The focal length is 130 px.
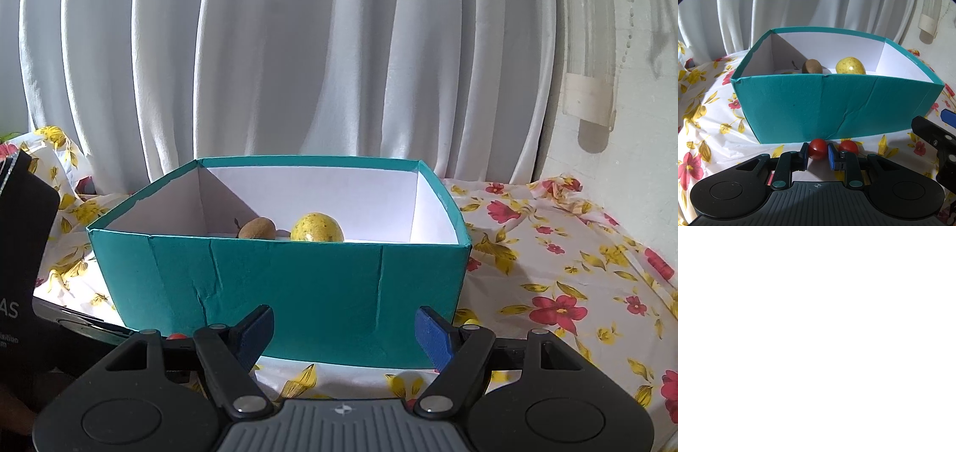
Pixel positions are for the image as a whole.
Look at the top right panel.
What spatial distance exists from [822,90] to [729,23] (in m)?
0.407

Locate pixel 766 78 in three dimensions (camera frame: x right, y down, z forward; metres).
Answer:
(-0.038, -0.027, 0.090)

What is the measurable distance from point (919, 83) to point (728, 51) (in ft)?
1.681

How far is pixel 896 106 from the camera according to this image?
0.137 m

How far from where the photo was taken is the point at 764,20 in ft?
1.001

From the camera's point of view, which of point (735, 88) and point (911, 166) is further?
point (911, 166)

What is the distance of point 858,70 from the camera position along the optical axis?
228 mm

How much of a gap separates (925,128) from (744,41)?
0.504 m

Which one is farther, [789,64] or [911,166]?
[789,64]

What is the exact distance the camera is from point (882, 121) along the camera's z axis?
15.8 centimetres

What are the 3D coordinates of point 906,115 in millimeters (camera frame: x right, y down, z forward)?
(133, 2, 160)

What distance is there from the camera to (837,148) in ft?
0.542

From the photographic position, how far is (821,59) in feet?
0.958

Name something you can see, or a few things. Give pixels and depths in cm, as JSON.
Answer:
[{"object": "red tomato", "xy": [817, 151], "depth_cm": 13.6}, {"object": "teal box", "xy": [834, 107], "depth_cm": 12.4}]

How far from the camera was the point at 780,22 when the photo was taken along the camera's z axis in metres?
0.339

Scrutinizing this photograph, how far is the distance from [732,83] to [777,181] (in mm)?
82

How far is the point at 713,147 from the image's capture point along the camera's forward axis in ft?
0.493

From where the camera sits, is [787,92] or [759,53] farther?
[759,53]
